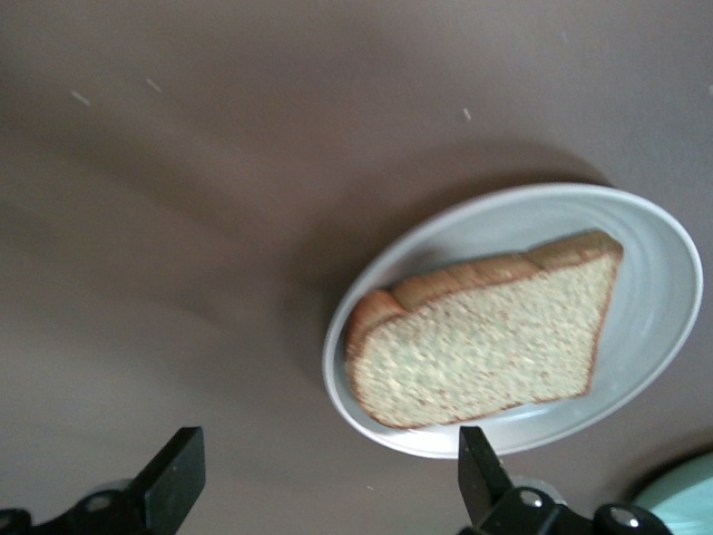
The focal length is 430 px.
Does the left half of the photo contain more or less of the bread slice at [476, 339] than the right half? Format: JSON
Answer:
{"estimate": "less"}
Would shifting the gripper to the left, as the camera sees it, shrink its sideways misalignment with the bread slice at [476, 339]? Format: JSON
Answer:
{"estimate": "no"}
